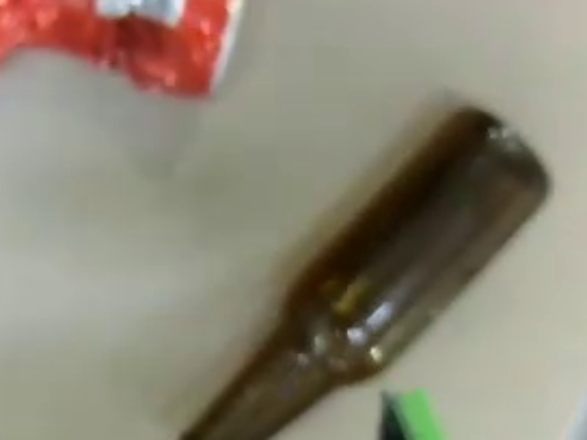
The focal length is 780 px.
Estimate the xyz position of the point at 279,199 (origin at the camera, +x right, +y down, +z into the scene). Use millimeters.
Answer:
(-6, -9, 335)

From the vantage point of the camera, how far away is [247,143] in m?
0.325

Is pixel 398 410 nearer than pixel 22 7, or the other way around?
pixel 398 410

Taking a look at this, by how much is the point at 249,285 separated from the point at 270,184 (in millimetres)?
45

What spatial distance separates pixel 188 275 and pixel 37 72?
106 millimetres

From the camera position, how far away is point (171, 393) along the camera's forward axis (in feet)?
1.126

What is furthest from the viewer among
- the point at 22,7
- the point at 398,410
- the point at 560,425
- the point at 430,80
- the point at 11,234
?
the point at 560,425

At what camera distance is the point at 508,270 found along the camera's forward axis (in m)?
0.374

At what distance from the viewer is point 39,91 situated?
0.980 feet

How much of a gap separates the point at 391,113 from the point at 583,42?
10.8 centimetres

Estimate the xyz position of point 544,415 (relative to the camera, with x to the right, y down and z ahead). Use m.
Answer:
(0.138, 0.104, 0.403)

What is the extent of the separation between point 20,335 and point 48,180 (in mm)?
70

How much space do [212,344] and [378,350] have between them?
0.247 feet

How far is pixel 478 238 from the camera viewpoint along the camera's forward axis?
31.3 cm

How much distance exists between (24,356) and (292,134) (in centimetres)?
15.0

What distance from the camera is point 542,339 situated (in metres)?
0.389

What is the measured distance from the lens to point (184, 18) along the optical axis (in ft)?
0.845

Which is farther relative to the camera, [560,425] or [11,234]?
[560,425]

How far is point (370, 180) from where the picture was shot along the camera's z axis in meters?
0.343

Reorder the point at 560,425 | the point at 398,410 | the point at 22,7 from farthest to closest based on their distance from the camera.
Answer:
1. the point at 560,425
2. the point at 22,7
3. the point at 398,410

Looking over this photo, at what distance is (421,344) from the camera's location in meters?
0.370

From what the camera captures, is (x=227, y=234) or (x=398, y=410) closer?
(x=398, y=410)

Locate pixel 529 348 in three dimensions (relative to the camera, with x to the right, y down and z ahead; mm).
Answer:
(123, 65, 389)
